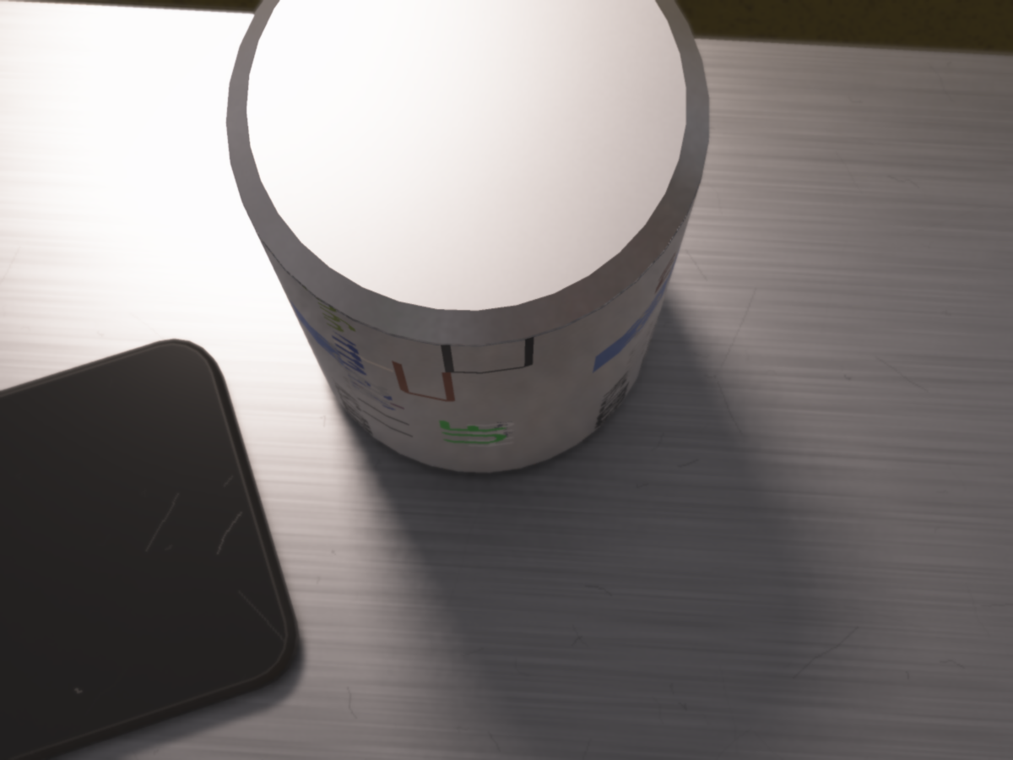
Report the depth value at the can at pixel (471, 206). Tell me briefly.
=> Depth: 9 in.
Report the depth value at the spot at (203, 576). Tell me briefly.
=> Depth: 13 in.
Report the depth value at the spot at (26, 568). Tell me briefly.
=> Depth: 13 in.
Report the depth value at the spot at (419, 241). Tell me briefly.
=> Depth: 9 in.
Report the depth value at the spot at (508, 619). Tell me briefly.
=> Depth: 13 in.
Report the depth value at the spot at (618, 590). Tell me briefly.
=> Depth: 13 in.
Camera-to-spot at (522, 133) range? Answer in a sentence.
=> The camera is 9 in from the spot at (522, 133).
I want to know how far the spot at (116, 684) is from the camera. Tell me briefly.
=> Close to 13 in.
